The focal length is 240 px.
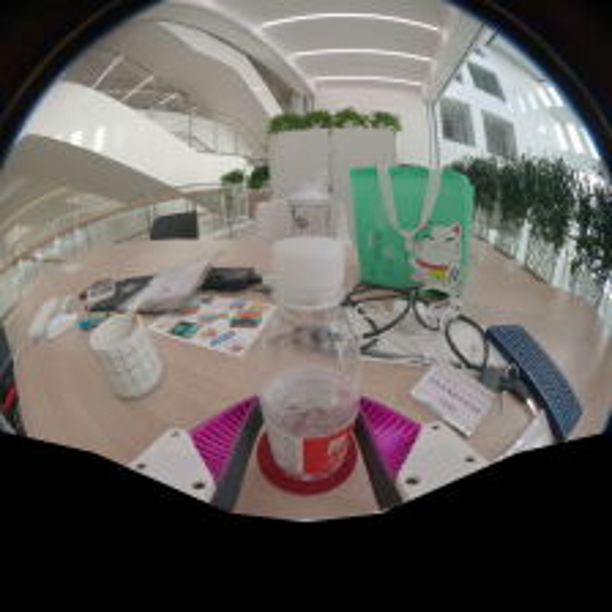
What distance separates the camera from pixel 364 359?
0.950ft

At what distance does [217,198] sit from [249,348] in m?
5.16

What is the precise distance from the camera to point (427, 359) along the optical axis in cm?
27.9

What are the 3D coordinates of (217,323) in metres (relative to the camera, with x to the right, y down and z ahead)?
(-0.145, 0.031, 0.364)

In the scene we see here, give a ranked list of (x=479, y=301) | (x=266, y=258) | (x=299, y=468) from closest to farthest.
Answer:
(x=299, y=468) → (x=479, y=301) → (x=266, y=258)

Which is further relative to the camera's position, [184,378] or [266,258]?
[266,258]

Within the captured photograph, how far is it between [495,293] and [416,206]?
1.105ft

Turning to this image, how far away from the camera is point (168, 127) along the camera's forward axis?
2.88 meters

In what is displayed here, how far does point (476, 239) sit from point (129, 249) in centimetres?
431.8

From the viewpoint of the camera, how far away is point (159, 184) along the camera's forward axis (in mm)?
3187

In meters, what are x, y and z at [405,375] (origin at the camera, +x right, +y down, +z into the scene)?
(0.118, 0.085, 0.260)

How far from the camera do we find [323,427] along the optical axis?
105 mm

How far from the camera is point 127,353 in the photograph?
19.2cm

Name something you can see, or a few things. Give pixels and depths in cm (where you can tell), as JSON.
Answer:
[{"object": "white card", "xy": [454, 400], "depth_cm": 20.3}, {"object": "white patterned cup", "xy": [124, 356], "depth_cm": 19.0}, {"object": "wooden table", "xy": [192, 397], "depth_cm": 22.8}, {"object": "clear plastic water bottle", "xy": [310, 370]}, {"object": "green bag", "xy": [411, 225], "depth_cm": 39.2}, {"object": "red coaster", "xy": [307, 484], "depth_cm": 14.8}]

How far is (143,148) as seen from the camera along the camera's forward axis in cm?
249.9

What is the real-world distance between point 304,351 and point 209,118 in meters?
5.85

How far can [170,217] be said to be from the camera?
1.43 m

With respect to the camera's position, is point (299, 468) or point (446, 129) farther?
point (446, 129)
